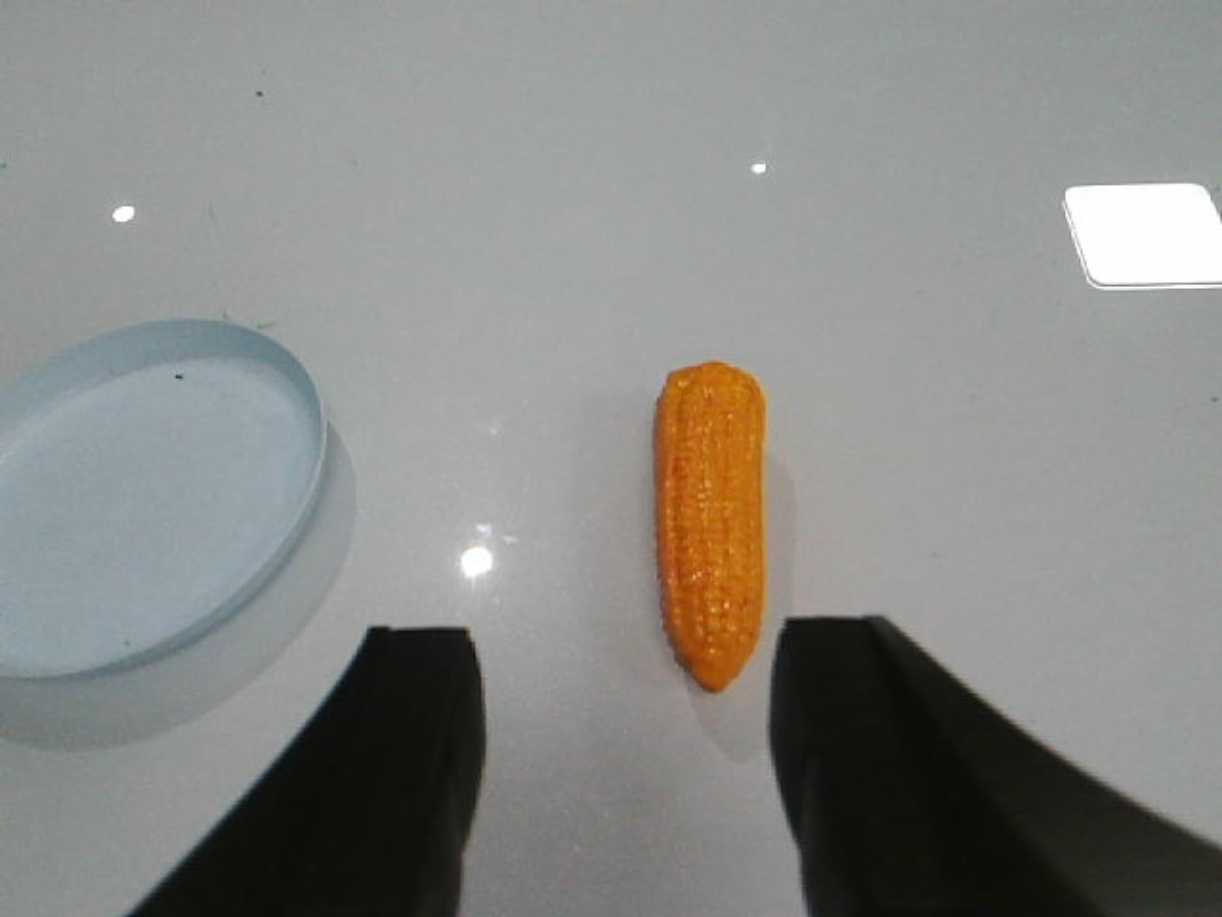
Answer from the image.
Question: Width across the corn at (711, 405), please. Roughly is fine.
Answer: roughly 4 centimetres

